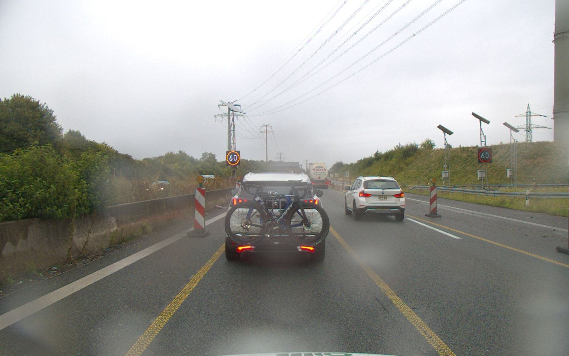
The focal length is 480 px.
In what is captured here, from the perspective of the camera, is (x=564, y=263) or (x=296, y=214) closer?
(x=296, y=214)

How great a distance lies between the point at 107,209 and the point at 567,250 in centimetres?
966

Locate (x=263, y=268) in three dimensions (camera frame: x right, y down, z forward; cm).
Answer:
(-40, 135, 731)

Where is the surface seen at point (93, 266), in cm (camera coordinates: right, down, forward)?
(-330, 147, 808)

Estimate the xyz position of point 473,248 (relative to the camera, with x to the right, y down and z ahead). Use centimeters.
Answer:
(400, 152, 1038)

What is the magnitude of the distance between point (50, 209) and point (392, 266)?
18.7ft

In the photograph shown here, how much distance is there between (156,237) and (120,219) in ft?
3.42

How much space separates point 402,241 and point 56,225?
745 cm

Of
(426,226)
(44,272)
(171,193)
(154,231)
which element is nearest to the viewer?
(44,272)

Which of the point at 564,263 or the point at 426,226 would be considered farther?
the point at 426,226

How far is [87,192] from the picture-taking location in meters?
8.94

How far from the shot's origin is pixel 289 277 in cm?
732

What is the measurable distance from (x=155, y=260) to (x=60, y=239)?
1.64 meters

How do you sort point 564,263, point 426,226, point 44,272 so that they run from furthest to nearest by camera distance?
point 426,226 → point 564,263 → point 44,272

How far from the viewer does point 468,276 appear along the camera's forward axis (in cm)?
745

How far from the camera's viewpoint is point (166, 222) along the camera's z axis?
14.2 metres

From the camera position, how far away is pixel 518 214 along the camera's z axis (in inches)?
782

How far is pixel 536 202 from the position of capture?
77.6 ft

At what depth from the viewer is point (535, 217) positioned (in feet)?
61.5

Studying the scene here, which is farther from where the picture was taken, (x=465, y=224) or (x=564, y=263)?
(x=465, y=224)

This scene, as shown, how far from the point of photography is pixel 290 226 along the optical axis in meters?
7.43

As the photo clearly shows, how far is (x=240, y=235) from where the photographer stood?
8.06 meters

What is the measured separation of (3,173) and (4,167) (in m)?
0.16
